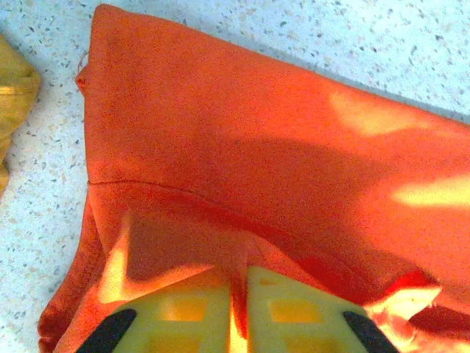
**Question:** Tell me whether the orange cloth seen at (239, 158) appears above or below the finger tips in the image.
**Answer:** above

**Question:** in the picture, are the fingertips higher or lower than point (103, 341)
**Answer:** higher

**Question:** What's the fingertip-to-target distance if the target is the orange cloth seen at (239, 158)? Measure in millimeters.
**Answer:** 89 millimetres

